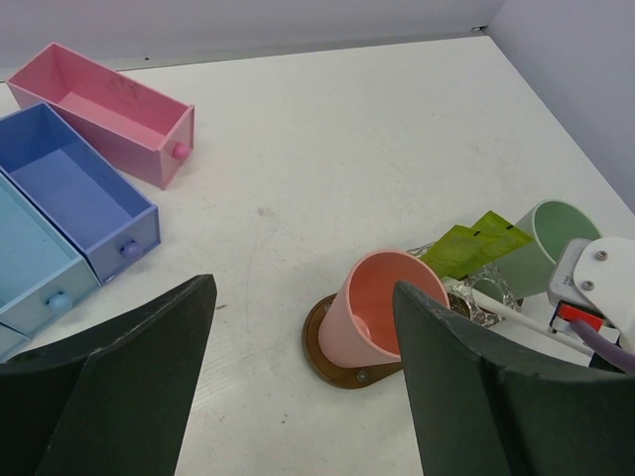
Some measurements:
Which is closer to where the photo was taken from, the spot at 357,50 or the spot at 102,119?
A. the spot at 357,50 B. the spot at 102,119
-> B
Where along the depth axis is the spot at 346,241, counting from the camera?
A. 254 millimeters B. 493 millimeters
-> B
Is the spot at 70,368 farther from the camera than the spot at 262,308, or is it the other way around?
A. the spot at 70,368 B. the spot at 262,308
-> B
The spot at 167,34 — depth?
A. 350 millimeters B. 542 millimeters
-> B
